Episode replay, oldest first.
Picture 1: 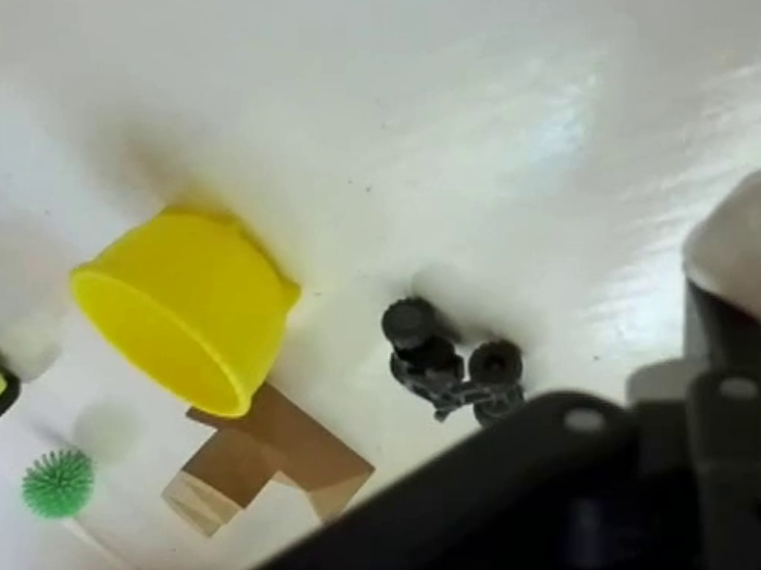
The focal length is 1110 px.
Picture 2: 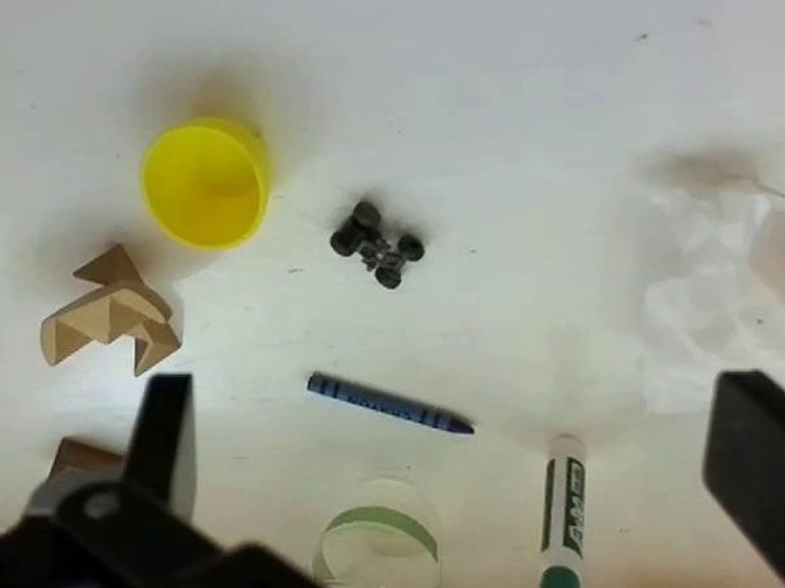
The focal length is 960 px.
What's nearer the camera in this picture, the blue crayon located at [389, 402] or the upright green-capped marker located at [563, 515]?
Going with the upright green-capped marker.
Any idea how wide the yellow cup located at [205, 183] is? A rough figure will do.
Best guess: 2 inches.
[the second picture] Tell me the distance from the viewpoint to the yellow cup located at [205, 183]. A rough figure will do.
Somewhere near 17 inches.
